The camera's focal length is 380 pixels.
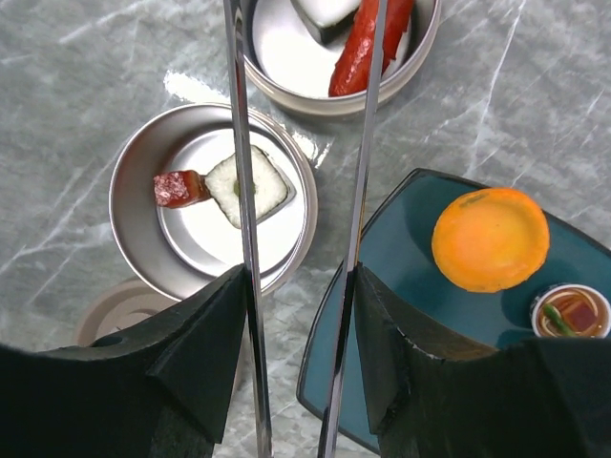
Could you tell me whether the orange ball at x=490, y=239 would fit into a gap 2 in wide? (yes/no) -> no
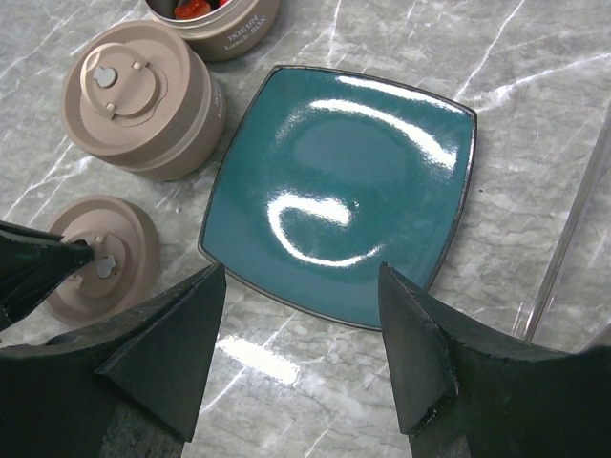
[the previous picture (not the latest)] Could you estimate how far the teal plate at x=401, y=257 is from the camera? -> 9.2 in
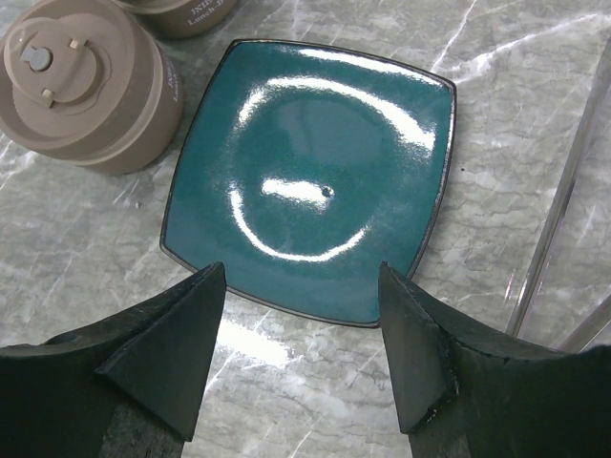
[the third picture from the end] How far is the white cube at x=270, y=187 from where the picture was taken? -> 8.7 in
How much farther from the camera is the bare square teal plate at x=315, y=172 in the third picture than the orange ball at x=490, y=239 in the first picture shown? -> 2.1 in
